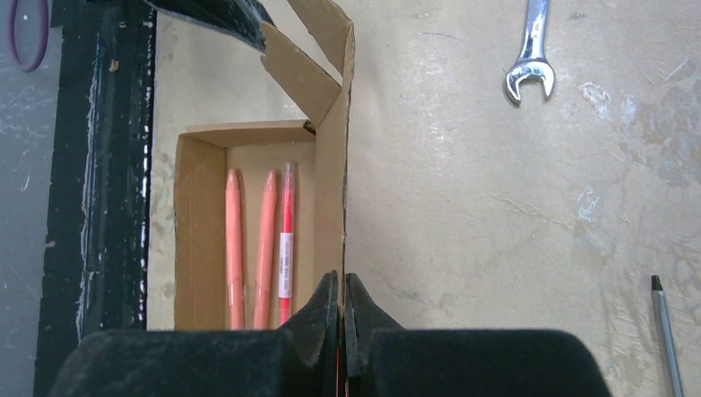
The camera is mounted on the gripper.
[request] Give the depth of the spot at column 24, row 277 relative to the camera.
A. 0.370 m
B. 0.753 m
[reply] A
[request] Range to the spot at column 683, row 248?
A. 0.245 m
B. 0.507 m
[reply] A
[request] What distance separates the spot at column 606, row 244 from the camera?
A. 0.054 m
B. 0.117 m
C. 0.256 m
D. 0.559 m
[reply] C
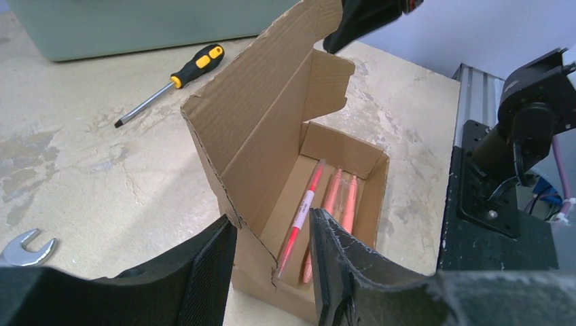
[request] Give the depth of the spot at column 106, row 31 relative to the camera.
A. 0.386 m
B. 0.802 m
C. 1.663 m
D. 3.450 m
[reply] A
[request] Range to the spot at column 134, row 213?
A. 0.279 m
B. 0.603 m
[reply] A
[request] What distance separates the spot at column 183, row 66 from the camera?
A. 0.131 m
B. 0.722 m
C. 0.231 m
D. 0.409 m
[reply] D
